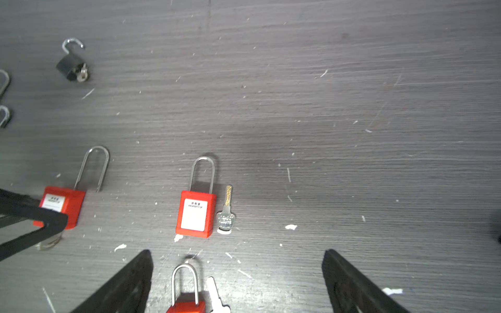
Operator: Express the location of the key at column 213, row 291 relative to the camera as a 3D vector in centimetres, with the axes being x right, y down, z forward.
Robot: (-3.0, 14.4, 20.2)
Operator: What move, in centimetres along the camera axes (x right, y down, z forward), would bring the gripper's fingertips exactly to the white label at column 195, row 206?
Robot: (-4.9, 0.2, 10.6)
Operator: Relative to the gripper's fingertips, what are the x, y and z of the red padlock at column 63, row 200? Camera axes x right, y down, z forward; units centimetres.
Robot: (-21.8, -0.1, 12.4)
